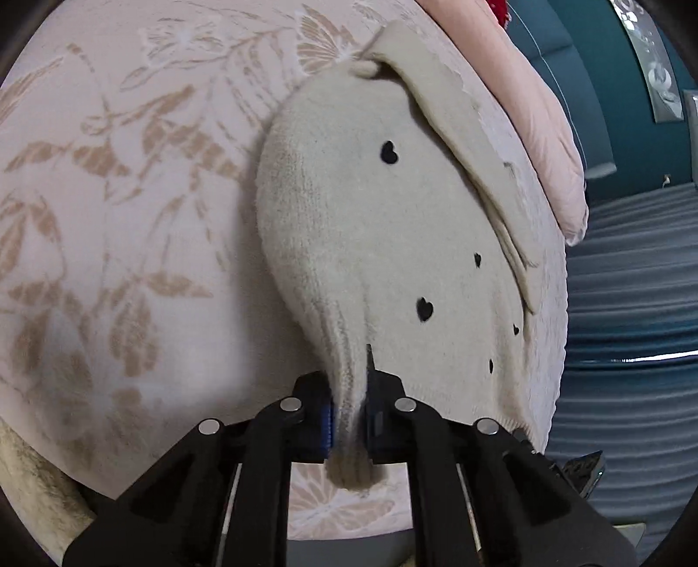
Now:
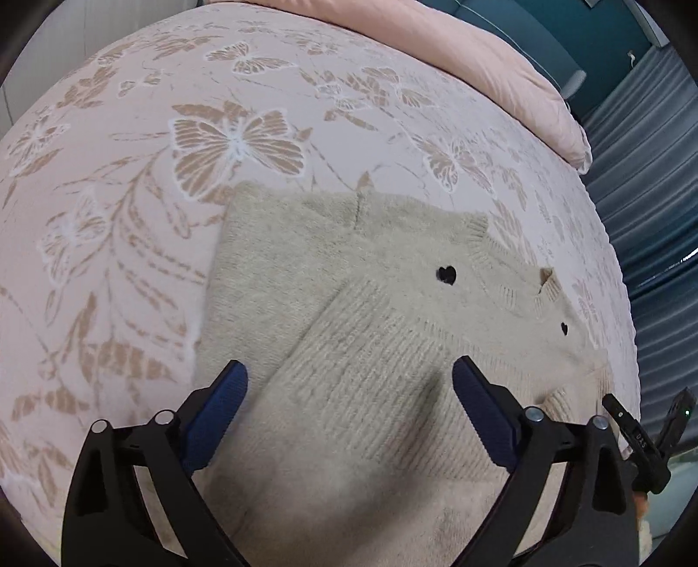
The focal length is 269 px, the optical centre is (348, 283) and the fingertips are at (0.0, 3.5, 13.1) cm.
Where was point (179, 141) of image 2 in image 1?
[303, 31]
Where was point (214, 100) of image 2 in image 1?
[334, 20]
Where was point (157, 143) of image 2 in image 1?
[285, 21]
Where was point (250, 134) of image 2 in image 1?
[355, 59]
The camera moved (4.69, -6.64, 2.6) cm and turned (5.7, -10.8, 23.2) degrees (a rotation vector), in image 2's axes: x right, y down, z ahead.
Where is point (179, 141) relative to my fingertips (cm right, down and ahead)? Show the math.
In image 1: (303, 31)
Lens distortion: too large to triangulate
Estimated depth ≈ 16.5 cm
Right of the camera ≈ -13.7 cm
Down from the camera ≈ -11.5 cm
From the fingertips = (right, down, depth) - fingertips = (-13.7, -11.5, 16.5) - (0.0, 3.5, 13.1) = (-13.7, -15.0, 3.4) cm
Would the fingertips close on that exact spot? no
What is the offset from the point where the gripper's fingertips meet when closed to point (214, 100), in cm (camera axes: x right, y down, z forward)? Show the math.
In image 1: (334, 20)
Lens distortion: too large to triangulate
Estimated depth ≈ 19.8 cm
Right of the camera ≈ -13.3 cm
Down from the camera ≈ -18.2 cm
From the fingertips = (right, down, depth) - fingertips = (-13.3, -18.2, 19.8) - (0.0, 3.5, 13.1) = (-13.3, -21.7, 6.7) cm
Would the fingertips close on that exact spot? no
